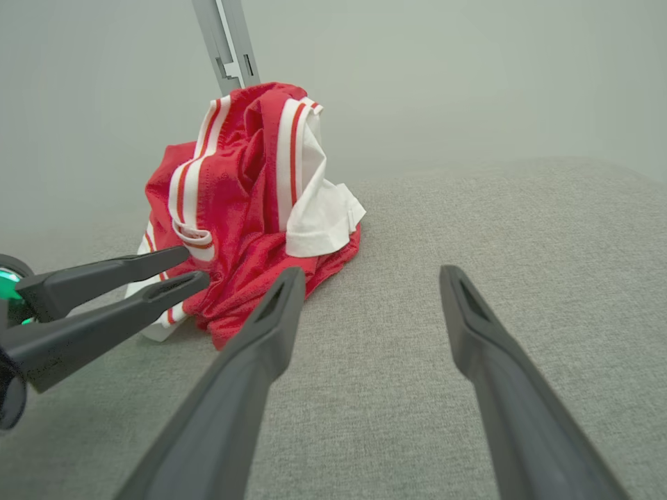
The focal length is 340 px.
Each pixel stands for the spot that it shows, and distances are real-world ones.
Q1. How far is point x=586, y=164 located from point x=169, y=285? Reply in plain English.
A1. Roughly 47.9 centimetres.

Q2. Between point x=314, y=142 and point x=379, y=214, what's the distance? Reply in plain English.
A2. Around 12.9 centimetres.

Q3. In this picture, how far from the camera is point x=314, y=142? Reply in plain English.
A3. Around 23.8 centimetres.

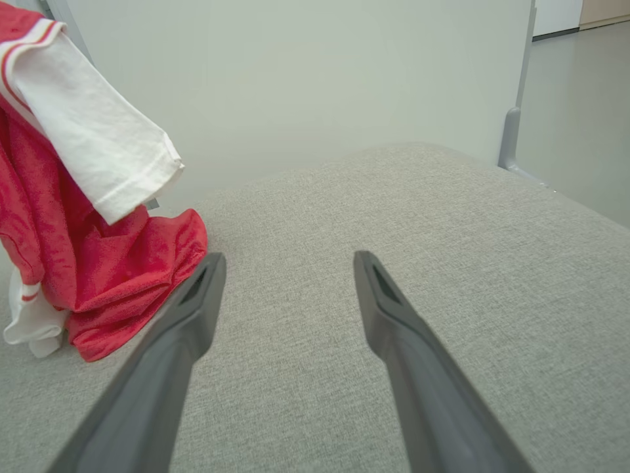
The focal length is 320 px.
Q4. How far is point x=220, y=376 located from point x=210, y=188? Reply in plain English.
A4. Roughly 61.5 centimetres.

Q5. Between point x=226, y=96 and point x=237, y=385, what's the distance? Reply in plain English.
A5. Around 61.9 centimetres.

Q6. In this picture, how far from the camera is point x=182, y=68? Reply in plain English.
A6. Around 61.1 centimetres.

